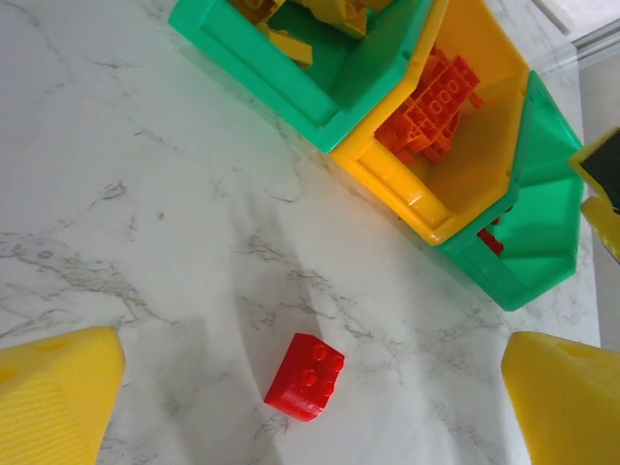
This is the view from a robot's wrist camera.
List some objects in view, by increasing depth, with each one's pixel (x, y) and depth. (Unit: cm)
1. red toy brick: [303, 384]; 22.5 cm
2. yellow toy brick: [298, 51]; 24.1 cm
3. yellow toy brick: [598, 163]; 25.1 cm
4. green plastic bin: [348, 77]; 27.4 cm
5. yellow plastic bin: [437, 201]; 28.2 cm
6. orange toy brick: [426, 123]; 29.2 cm
7. red toy brick: [485, 235]; 35.6 cm
8. green plastic bin: [537, 221]; 37.4 cm

